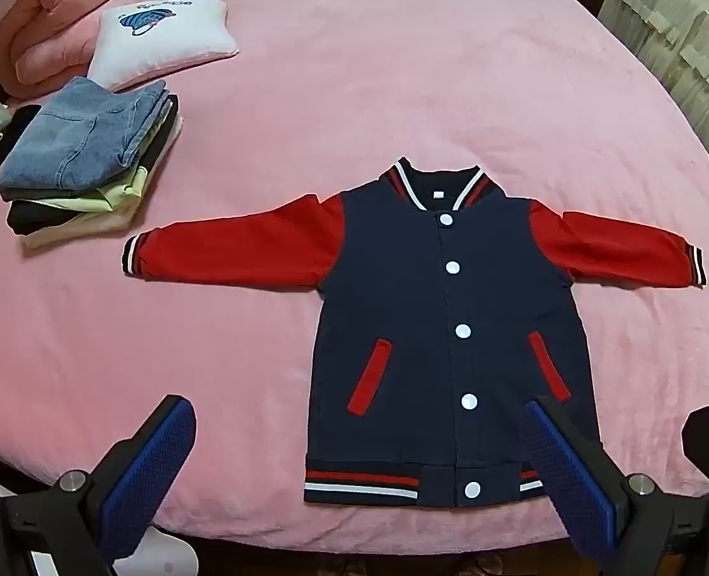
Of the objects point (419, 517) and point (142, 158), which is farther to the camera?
point (142, 158)

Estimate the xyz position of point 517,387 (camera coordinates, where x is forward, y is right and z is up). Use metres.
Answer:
(0.370, 0.170, -0.103)

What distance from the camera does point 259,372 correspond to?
401mm

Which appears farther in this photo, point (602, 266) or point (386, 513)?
point (602, 266)

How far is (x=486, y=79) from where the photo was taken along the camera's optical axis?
2.144ft

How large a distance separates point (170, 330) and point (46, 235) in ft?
1.096

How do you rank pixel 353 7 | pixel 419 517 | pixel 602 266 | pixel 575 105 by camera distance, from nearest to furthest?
pixel 419 517, pixel 602 266, pixel 575 105, pixel 353 7

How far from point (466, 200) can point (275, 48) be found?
62.1cm

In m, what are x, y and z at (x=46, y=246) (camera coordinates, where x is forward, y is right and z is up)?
(0.505, -0.524, 0.072)

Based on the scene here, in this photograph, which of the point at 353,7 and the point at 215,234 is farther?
the point at 353,7

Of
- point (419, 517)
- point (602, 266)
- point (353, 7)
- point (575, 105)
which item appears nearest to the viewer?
point (419, 517)

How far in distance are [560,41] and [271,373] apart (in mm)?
1020

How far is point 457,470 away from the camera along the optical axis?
34.1 centimetres

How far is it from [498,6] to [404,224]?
0.928 meters

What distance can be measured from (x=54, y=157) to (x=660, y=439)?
922 mm

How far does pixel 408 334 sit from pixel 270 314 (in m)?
0.157

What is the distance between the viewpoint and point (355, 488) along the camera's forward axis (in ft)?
1.104

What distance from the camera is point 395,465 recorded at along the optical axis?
0.346m

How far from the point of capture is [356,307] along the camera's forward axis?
1.400ft

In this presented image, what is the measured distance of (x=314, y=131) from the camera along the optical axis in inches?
23.18

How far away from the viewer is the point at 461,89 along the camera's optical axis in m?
0.636

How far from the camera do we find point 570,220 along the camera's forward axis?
0.460m

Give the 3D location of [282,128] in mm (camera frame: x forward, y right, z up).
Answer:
(599, -119, 265)
